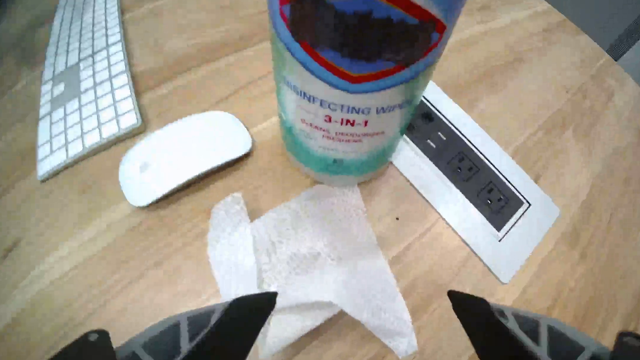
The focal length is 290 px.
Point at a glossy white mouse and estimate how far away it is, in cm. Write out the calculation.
Location: (199, 142)
Endpoints: (120, 184), (240, 121)
Size in the image = sqrt((240 - 120)**2 + (184 - 121)**2) = 136 px
True size ~ 11.1 cm
Depth = focal length * true size / size in the image = 290 * 11.1 / 136 = 23.7 cm
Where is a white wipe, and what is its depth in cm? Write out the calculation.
Location: (318, 254)
Endpoints: (218, 285), (389, 268)
Size in the image = sqrt((389 - 218)**2 + (285 - 268)**2) = 172 px
True size ~ 12.8 cm
Depth = focal length * true size / size in the image = 290 * 12.8 / 172 = 21.6 cm
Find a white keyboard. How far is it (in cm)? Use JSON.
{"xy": [89, 108], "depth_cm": 22.4}
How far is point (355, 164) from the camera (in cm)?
21.9
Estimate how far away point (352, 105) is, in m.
0.159
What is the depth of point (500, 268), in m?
0.252
